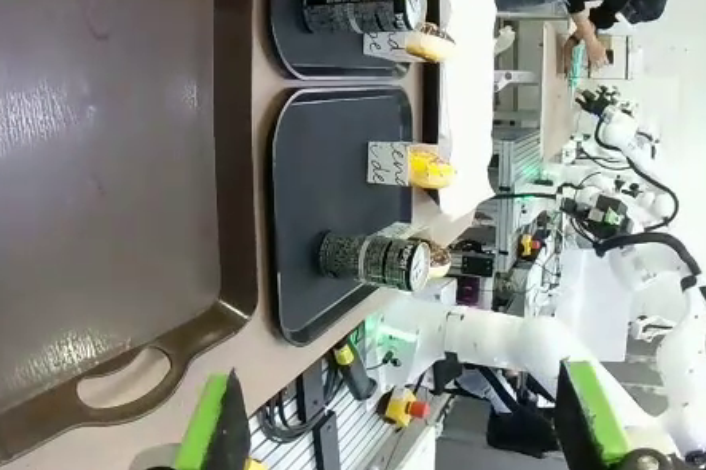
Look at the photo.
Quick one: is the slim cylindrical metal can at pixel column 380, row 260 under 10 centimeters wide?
yes
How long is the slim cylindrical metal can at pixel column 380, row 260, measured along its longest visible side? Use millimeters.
116 millimeters or so.
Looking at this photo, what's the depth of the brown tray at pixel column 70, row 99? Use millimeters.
Somewhere near 311 millimeters.
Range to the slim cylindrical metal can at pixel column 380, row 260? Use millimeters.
I'd estimate 570 millimeters.
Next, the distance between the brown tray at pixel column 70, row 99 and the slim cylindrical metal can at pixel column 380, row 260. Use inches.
About 13.4 inches apart.
